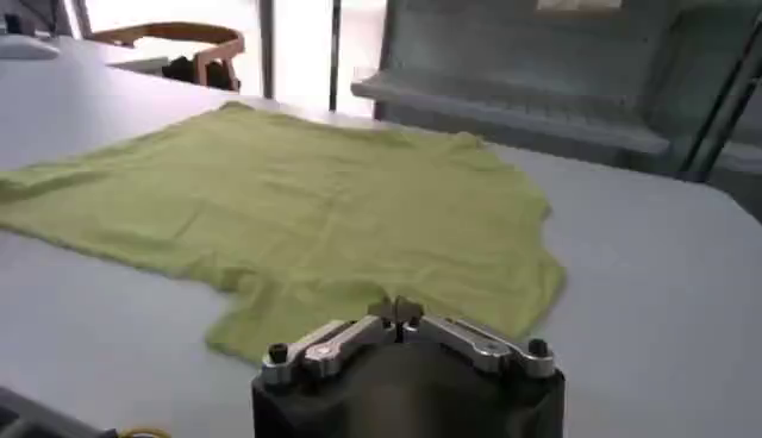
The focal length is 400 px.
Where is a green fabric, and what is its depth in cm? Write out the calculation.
Position in the image: (322, 218)
Edge pixels: (72, 248), (546, 202)
Apparent size = sqrt((546 - 72)^2 + (248 - 202)^2) = 476 px
True size: about 46.6 cm
Depth = focal length * true size / apparent size = 400 * 46.6 / 476 = 39.2 cm
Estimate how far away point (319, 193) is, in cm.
42.8
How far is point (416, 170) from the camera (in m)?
0.513
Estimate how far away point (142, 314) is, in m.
0.258
